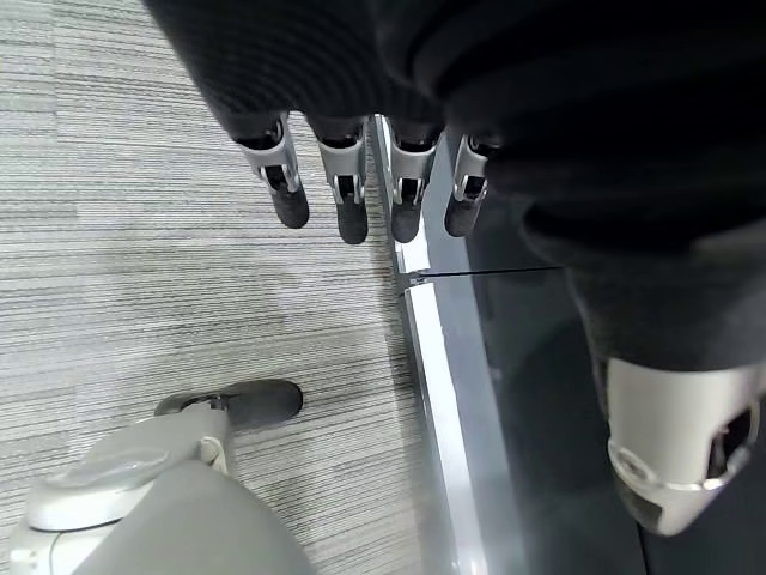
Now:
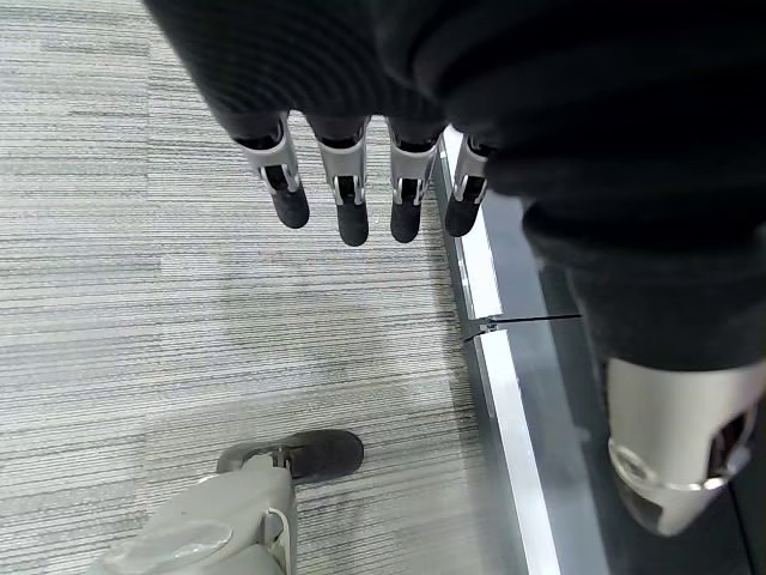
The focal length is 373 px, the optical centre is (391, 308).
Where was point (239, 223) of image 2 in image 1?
[165, 170]
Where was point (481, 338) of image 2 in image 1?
[411, 291]
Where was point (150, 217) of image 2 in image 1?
[61, 160]
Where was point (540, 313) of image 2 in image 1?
[464, 268]
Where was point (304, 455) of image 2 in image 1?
[243, 403]
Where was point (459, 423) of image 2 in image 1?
[393, 370]
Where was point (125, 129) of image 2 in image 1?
[27, 60]
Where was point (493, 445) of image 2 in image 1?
[420, 387]
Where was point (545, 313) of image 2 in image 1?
[468, 268]
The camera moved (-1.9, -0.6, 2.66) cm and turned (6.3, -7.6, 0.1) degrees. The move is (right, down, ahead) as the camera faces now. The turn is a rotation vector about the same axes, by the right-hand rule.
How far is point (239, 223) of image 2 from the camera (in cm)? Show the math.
Same point in image 1: (165, 170)
Lens distortion: small
With the camera's turn undone = (165, 170) rotated by (-6.3, 7.6, -0.1) degrees = (234, 223)
Shift in x = 234 − 239 = -5 px, too small to triangulate
Depth by eye ≈ 56.2 cm
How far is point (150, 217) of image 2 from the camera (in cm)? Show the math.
Same point in image 1: (61, 160)
Lens distortion: small
With the camera's turn undone = (61, 160) rotated by (-6.3, 7.6, -0.1) degrees = (149, 218)
Shift in x = 149 − 150 = -1 px, too small to triangulate
Depth by eye ≈ 53.2 cm
